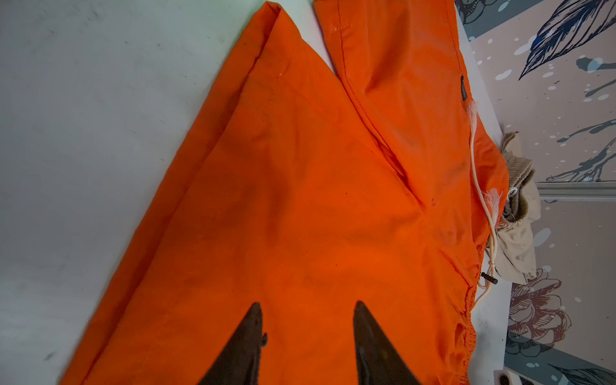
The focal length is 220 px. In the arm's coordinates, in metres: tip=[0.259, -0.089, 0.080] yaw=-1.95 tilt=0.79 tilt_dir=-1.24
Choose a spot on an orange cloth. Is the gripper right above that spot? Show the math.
Orange cloth: at (315, 207)
Where the gripper would land: (244, 270)
Gap right in the picture: about 0.060 m
Gap up in the picture: about 0.038 m
Picture right, in the arm's axes = (cos(yaw), sin(yaw)) = (cos(-1.95), sin(-1.95)) = (-0.370, -0.929)
Picture up, in the arm's axes = (-sin(yaw), cos(yaw)) = (0.929, -0.370)
Move = gap right * picture right + gap up * picture up = 0.060 * (-0.370, -0.929) + 0.038 * (0.929, -0.370) = (0.013, -0.070) m
New position = tip + move = (0.259, -0.089) + (0.013, -0.070) = (0.272, -0.159) m
Length of the move = sqrt(0.013^2 + (-0.070)^2) = 0.071 m
Lined up (within 0.02 m)? 0.071 >= 0.02, so no
